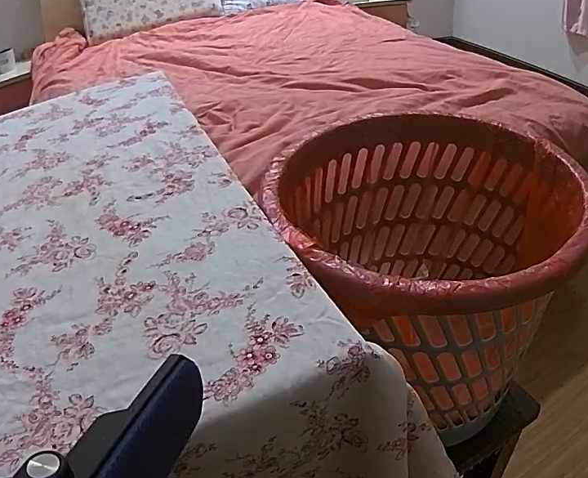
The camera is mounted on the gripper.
Depth comparison of the surface at x=177, y=403 and the surface at x=452, y=41: the farther is the surface at x=452, y=41.
The camera sees the surface at x=387, y=100 at a depth of 1.138 metres.
The distance from the camera to the surface at x=159, y=319 is 0.269 metres.
